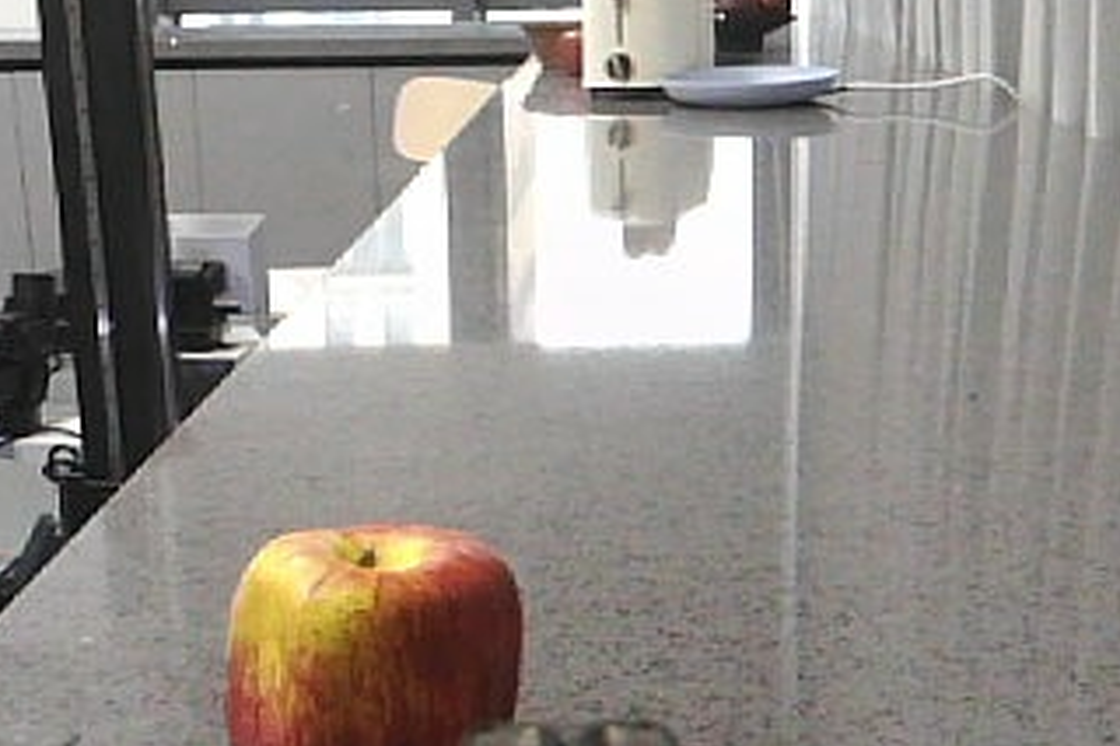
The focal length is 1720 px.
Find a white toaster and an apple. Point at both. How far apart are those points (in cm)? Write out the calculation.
White toaster: at (656, 22), depth ≈ 233.4 cm
Apple: at (372, 670), depth ≈ 39.1 cm
Difference in the image plane ≈ 61.3 cm
Depth difference = 233.4 - 39.1 = 194.3 cm
Straight-line distance = sqrt(difference in the image plane^2 + depth difference^2) = sqrt(61.3^2 + 194.3^2) = 203.7 cm
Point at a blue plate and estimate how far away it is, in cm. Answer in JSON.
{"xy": [754, 82], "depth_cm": 218.2}
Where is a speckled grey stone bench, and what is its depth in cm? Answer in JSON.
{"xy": [1100, 684], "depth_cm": 49.3}
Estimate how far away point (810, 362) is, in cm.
87.7
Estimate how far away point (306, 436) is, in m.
0.77
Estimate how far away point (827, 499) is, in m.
0.66
